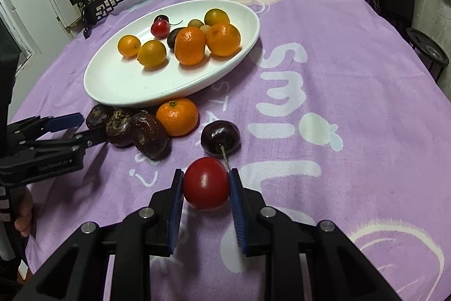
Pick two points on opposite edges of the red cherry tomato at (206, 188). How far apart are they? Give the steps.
Physical size ≈ 3.1 cm
Endpoints: (206, 156), (206, 210)
Apparent size = 210 − 156 = 54 px
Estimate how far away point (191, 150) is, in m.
0.17
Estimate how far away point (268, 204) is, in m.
0.13
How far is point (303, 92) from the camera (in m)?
0.18
